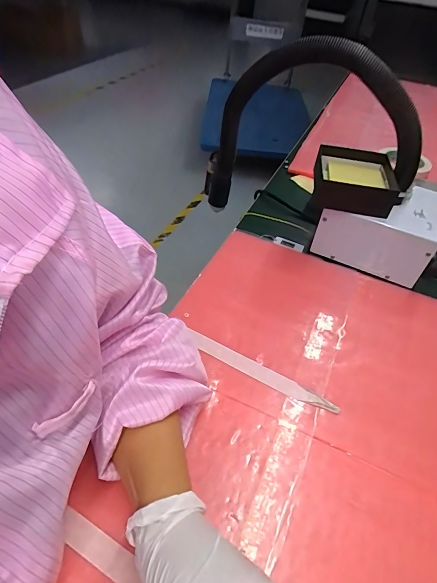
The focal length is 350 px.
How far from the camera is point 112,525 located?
27.9 cm

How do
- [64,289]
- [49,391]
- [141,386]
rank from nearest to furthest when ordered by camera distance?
[64,289]
[49,391]
[141,386]

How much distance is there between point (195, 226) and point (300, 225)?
1446 millimetres

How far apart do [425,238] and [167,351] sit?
355mm

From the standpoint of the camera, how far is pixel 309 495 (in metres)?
0.307

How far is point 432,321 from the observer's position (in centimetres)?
46.1

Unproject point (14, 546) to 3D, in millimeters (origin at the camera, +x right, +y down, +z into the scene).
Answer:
(-114, 143, 198)

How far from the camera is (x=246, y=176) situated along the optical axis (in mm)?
2141

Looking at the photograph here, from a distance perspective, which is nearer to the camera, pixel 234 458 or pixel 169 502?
pixel 169 502

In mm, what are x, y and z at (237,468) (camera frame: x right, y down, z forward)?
(17, 160, 317)

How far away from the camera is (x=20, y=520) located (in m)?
0.198

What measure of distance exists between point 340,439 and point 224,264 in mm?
276

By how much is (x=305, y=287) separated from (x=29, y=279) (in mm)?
382

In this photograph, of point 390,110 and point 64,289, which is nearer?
point 64,289

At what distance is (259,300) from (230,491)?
237 mm

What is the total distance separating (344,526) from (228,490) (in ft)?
0.330

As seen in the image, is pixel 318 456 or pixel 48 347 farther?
pixel 318 456

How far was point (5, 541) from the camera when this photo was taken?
0.194 metres

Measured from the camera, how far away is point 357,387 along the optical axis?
0.385 m

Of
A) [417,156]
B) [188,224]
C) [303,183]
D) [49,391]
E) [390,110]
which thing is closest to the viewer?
[49,391]

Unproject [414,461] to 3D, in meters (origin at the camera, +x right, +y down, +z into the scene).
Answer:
(0.187, 0.162, 0.335)

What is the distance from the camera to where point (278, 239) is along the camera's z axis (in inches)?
22.18

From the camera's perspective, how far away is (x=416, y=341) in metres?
0.441
